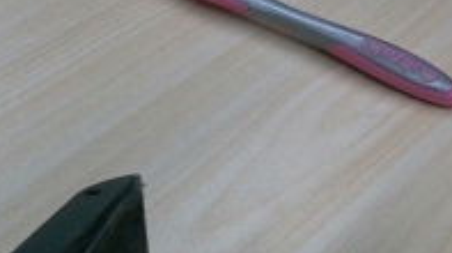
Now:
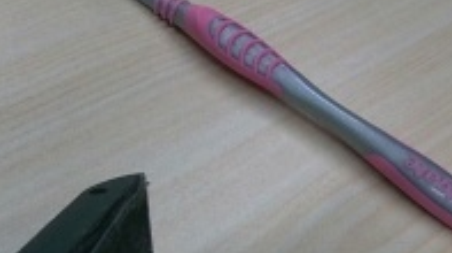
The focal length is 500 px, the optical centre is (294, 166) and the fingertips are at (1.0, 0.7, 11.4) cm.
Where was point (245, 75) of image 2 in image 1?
[214, 2]
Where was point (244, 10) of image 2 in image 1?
out of view
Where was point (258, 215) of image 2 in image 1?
[243, 109]
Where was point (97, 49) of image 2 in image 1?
[87, 4]
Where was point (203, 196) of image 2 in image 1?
[192, 102]
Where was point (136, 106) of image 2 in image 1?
[127, 42]
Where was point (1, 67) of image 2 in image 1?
[9, 30]
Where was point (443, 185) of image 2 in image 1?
[400, 58]
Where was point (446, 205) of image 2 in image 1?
[408, 77]
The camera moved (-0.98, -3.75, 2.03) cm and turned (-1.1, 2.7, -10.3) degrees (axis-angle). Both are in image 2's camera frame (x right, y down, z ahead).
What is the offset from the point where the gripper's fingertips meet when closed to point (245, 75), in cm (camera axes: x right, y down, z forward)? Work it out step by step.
Match in image 1: (214, 2)
Lens distortion: small
With the camera's turn undone = (214, 2) rotated by (1.1, -2.7, 10.3) degrees = (221, -24)
Disparity in y = -24 - 75 = -99 px
Pixels from centre = -24 - 166 = -190 px
Depth = (focal length × move down - pixels from centre × move ahead) / disparity = (500 × (-3.75) - (-190) × 2.03) / (-99) = (-1875 - (-385.7)) / (-99) = -1489.3 / (-99) = 15.0 cm
Right of the camera = (x - centre x) × depth / focal length = (245 - 294) × 15.0 / 500 = -1.5 cm
Down from the camera = (y - centre y) × depth / focal length = (75 - 166) × 15.0 / 500 = -2.7 cm
From the fingertips = (right, down, depth) - fingertips = (-1.5, -2.7, 15.0) - (1.0, 0.7, 11.4) = (-2.5, -3.4, 3.6) cm
Between the fingers? no
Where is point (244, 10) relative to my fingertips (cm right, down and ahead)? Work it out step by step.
Match in image 1: out of view, so can't triangulate
Depth ≈ 17.1 cm
Right of the camera = (x - centre x) × depth / focal length = (244 - 294) × 17.1 / 500 = -1.7 cm
Down from the camera = (y - centre y) × depth / focal length = (10 - 166) × 17.1 / 500 = -5.3 cm
From the fingertips = (right, down, depth) - fingertips = (-1.7, -5.3, 17.1) - (1.0, 0.7, 11.4) = (-2.7, -6.0, 5.7) cm
Between the fingers? no
